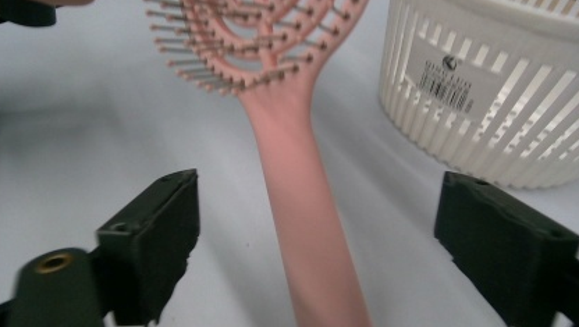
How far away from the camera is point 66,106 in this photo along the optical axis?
26.2 centimetres

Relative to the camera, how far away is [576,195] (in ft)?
0.575

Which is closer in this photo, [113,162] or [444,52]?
[444,52]

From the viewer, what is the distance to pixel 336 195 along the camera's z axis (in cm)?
18.6

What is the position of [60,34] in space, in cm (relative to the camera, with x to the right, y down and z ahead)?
(-26.6, -15.1, 34.7)

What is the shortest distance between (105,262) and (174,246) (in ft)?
0.057

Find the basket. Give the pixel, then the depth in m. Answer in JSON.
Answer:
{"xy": [496, 86], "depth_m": 0.137}

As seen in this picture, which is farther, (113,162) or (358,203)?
(113,162)

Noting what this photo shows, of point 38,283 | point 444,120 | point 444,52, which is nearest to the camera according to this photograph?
point 38,283

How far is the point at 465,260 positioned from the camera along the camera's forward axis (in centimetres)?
8.4

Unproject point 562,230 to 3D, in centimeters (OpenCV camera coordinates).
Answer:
(5.7, 1.4, 6.3)

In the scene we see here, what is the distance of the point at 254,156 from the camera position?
0.210 m

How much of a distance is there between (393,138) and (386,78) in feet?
0.135

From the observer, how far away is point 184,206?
0.271ft

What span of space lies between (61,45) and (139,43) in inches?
3.66

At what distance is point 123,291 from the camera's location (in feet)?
0.204

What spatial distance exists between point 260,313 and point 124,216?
10.4cm

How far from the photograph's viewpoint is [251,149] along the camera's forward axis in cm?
21.5
